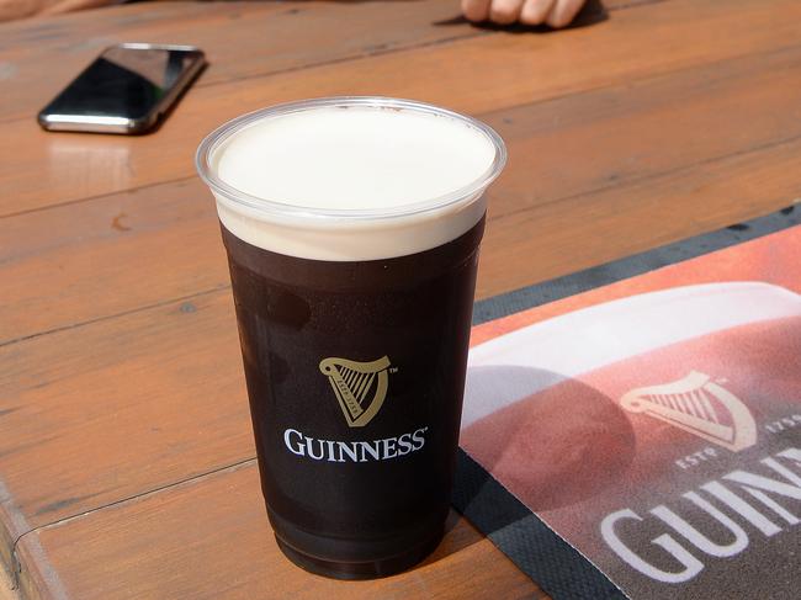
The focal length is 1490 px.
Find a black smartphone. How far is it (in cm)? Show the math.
Pixel: (125, 89)
Endpoints: (41, 125), (203, 56)
Span in the image = √((203 - 41)² + (125 - 56)²) = 176 px
Real span ≈ 10.0 cm
Distance from the camera = focal length · real span / span in the image = 1490 · 10.0 / 176 = 84.7 cm
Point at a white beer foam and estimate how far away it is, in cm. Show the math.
Pixel: (353, 181)
Endpoints: (215, 191), (486, 174)
Span in the image = √((486 - 215)² + (191 - 174)²) = 272 px
Real span ≈ 8.3 cm
Distance from the camera = focal length · real span / span in the image = 1490 · 8.3 / 272 = 45.5 cm
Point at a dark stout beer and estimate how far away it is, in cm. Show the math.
Pixel: (357, 357)
Endpoints: (350, 575), (369, 99)
Span in the image = √((369 - 350)² + (575 - 99)²) = 476 px
Real span ≈ 14.8 cm
Distance from the camera = focal length · real span / span in the image = 1490 · 14.8 / 476 = 46.3 cm
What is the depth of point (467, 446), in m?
0.541
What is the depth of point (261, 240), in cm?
44.3
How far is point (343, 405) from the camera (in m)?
0.462
